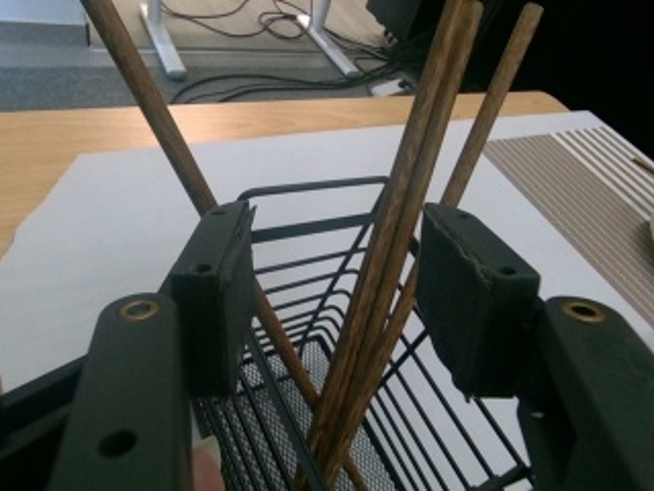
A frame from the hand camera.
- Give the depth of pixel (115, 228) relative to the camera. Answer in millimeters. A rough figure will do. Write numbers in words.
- Two hundred ninety-four millimetres.
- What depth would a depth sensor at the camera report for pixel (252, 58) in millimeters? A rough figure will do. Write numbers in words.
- One thousand eight hundred five millimetres.
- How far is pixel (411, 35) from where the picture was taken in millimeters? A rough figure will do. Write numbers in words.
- One thousand nine hundred twenty-seven millimetres.
